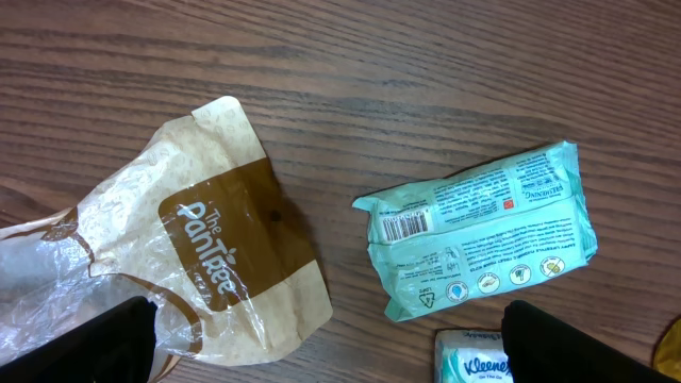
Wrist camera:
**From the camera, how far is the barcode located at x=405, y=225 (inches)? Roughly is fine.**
About 8in

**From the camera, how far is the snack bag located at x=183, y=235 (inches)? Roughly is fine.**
About 7in

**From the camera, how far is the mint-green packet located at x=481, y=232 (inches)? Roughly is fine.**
About 8in

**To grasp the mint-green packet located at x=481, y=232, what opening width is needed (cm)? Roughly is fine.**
About 7cm

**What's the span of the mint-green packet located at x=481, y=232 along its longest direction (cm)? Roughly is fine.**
About 12cm

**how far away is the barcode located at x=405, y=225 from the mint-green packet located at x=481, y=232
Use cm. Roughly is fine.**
About 4cm

